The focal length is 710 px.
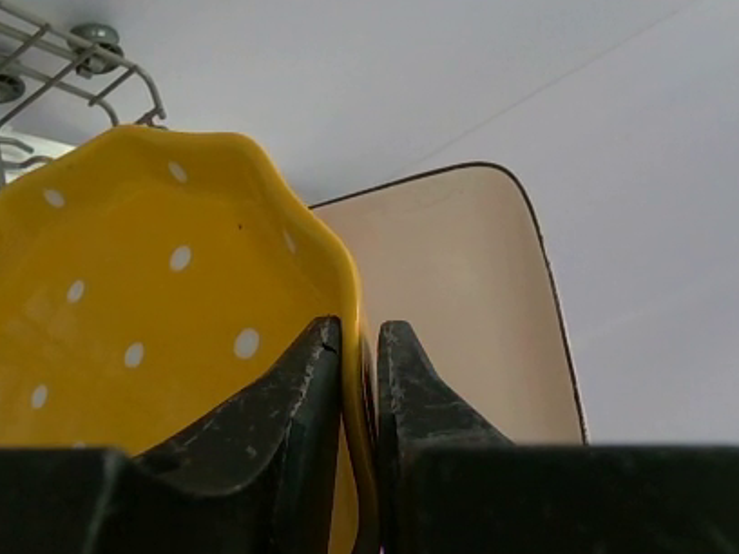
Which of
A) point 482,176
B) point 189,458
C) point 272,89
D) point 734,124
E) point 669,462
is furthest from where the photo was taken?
point 734,124

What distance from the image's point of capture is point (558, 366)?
282mm

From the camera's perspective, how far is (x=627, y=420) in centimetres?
66.9

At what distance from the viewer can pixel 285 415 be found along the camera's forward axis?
0.09 m

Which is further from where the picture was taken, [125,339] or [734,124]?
[734,124]

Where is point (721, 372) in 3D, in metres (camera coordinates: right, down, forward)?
(0.319, 0.086, 0.635)

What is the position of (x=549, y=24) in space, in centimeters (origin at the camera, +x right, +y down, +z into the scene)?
(15.5, -21.8, 60.1)

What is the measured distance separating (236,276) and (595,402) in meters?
0.57

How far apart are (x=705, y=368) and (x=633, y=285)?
0.10 m

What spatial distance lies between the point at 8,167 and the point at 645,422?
0.57 meters

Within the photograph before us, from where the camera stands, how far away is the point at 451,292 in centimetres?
30.2

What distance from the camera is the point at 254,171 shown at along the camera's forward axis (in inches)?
6.96

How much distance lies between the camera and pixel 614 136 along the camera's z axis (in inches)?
26.92

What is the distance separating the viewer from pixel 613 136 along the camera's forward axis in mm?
684

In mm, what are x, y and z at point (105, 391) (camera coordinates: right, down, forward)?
(-70, 30, 191)

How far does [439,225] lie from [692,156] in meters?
0.45

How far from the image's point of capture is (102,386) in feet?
0.63

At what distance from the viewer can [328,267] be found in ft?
0.50

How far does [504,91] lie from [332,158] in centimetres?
18.0

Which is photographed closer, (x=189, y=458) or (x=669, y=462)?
(x=669, y=462)

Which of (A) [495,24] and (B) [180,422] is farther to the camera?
(A) [495,24]

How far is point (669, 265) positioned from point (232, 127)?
415mm

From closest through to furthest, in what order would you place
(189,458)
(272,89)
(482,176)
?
(189,458) < (482,176) < (272,89)
